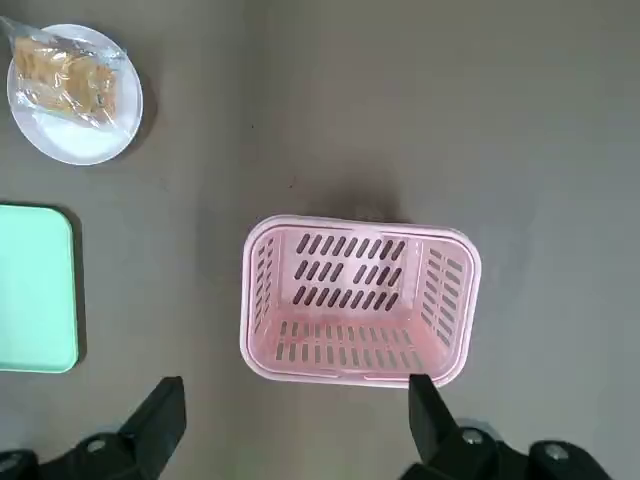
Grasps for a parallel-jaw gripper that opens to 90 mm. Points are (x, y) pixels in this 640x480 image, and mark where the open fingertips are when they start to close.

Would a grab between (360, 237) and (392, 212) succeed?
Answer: No

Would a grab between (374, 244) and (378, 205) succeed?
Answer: Yes

